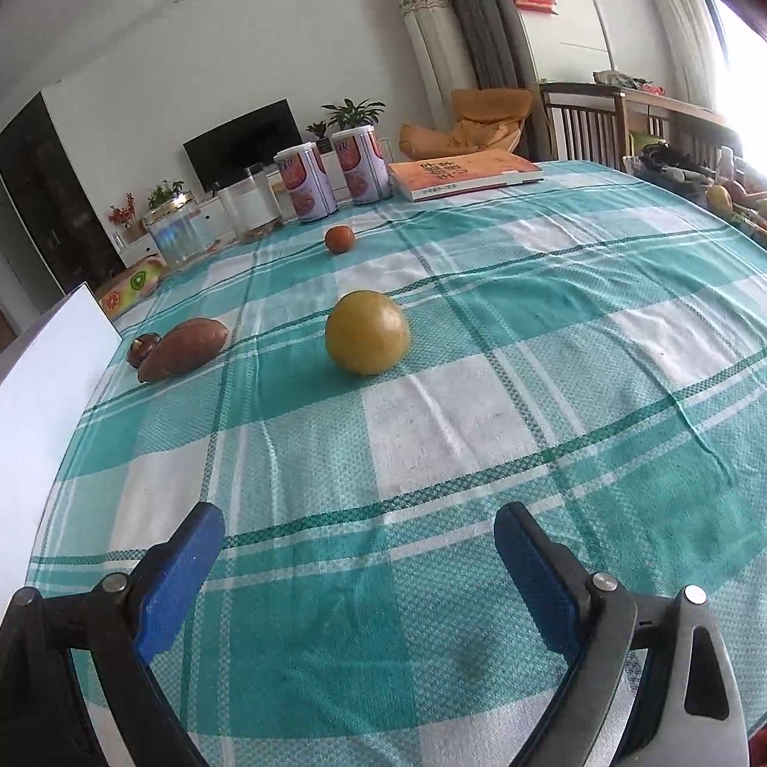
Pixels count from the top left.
[request] To stretch a string straight from the camera to one object, which needs the shorter string, the orange book at pixel (425, 179) or the yellow fruit at pixel (366, 328)?
[reply] The yellow fruit.
[request] A scan reads the image's pixels row by row starting from the top. Which does it reach first, the orange book at pixel (425, 179) or the yellow fruit at pixel (366, 328)?
[reply] The orange book.
